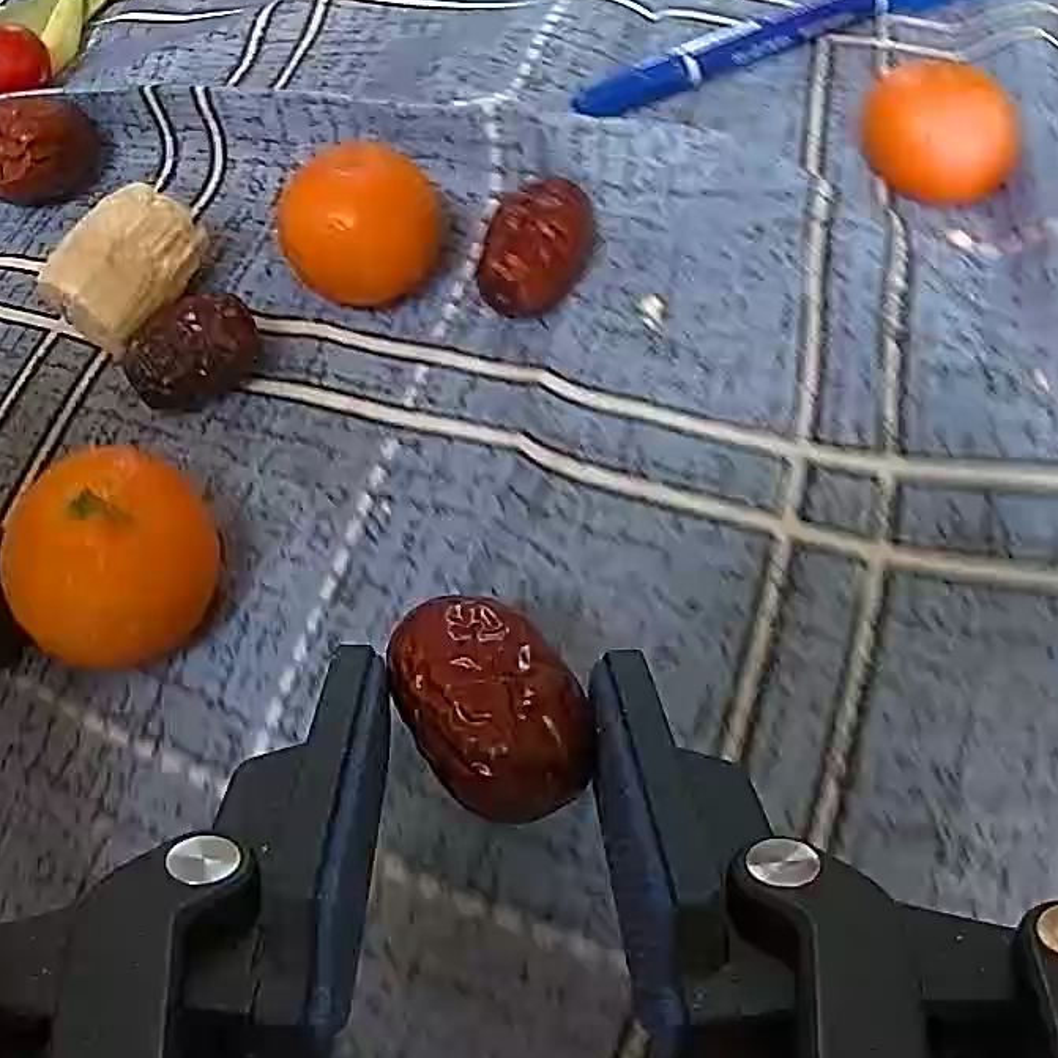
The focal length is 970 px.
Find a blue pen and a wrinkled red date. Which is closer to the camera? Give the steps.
Blue pen: at (786, 30), depth ≈ 21.7 cm
Wrinkled red date: at (494, 732), depth ≈ 10.9 cm
Depths: 10.9 < 21.7
Closer to the camera: wrinkled red date
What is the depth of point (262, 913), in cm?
7.3
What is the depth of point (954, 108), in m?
0.169
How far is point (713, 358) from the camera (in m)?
0.170
